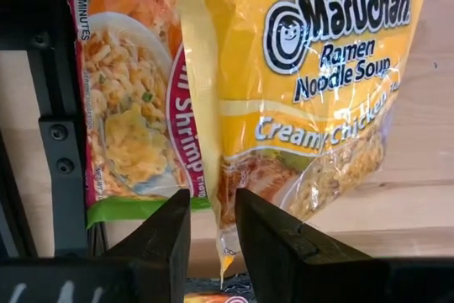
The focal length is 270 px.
Starting from the current fingertip position, how should the arm move in the gripper frame to reach the yellow packet seen at <296, 61> (inches)? Leave out the unit. Positive means right and up and forward.
Answer: (+1.1, +2.1, +0.1)
